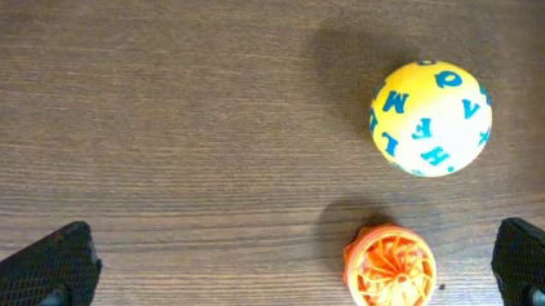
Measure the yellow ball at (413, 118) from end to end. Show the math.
Actual size ≈ 6.3 cm
Edges: (370, 118), (491, 118)
Size in the image = 491 − 370 = 121 px
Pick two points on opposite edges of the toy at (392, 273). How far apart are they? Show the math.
Actual size ≈ 5.3 cm
Edges: (344, 273), (435, 273)
Size in the image = 435 − 344 = 91 px
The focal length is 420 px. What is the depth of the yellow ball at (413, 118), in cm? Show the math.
Distance = focal length × actual size / size in the image = 420 × 6.3 / 121 = 21.9 cm
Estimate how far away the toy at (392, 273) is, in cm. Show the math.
Distance = focal length × actual size / size in the image = 420 × 5.3 / 91 = 24.5 cm
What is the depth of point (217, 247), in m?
0.25
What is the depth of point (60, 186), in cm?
24.2
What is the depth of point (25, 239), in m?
0.24
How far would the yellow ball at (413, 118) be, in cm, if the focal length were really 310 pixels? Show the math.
Distance = focal length × actual size / size in the image = 310 × 6.3 / 121 = 16.1 cm
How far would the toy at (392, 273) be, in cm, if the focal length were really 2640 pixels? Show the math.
Distance = focal length × actual size / size in the image = 2640 × 5.3 / 91 = 153.8 cm
